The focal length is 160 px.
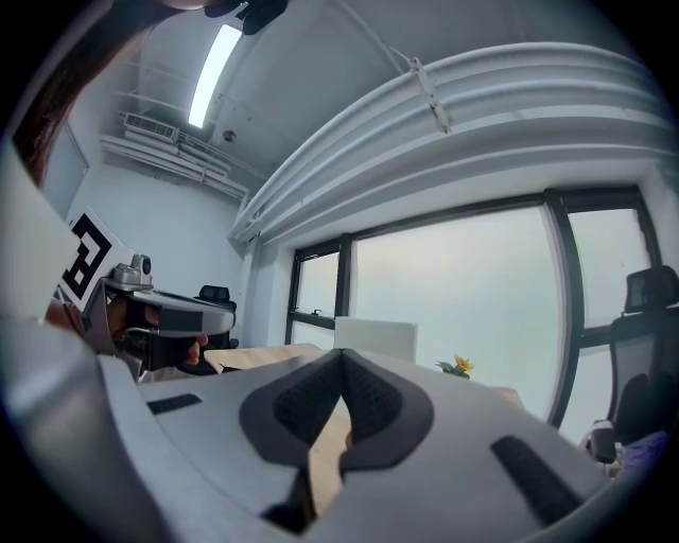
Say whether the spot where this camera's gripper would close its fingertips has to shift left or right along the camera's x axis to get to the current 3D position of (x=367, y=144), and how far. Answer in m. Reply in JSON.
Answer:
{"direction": "right", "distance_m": 0.159}

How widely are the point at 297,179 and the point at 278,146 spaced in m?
1.483

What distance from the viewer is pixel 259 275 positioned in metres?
2.348

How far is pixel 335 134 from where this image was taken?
738 millimetres

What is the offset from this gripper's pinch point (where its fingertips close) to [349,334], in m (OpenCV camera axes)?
(0.029, 0.136, 0.345)

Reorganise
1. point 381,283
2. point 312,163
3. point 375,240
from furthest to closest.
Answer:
point 375,240 → point 381,283 → point 312,163

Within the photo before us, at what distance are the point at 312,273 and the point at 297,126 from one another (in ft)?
6.627

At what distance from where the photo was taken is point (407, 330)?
1.209 ft

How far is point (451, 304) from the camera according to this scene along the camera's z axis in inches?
36.54

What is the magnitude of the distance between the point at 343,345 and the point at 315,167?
122.9 centimetres

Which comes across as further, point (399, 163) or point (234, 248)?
point (234, 248)

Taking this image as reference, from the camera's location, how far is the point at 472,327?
0.807m

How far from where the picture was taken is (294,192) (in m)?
1.286

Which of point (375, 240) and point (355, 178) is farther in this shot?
point (375, 240)

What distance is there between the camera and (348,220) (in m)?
1.311

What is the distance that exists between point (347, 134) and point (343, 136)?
3.0 centimetres

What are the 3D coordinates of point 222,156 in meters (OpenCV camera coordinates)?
(-1.992, -1.901, 1.958)

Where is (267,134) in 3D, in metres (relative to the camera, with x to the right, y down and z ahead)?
(-1.074, -1.981, 1.785)

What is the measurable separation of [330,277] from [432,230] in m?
1.091

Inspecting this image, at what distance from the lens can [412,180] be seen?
3.026 feet

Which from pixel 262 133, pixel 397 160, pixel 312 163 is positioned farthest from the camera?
pixel 262 133

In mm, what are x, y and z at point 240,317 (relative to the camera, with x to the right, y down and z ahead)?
(-1523, 709, 2118)

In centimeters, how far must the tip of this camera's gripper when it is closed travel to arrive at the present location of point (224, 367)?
83.4

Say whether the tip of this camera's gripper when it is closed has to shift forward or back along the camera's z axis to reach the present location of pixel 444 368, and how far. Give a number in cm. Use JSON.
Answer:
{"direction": "forward", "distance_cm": 40.3}

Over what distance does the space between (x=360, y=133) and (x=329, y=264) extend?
127.2cm

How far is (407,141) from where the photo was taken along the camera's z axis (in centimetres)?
73.2
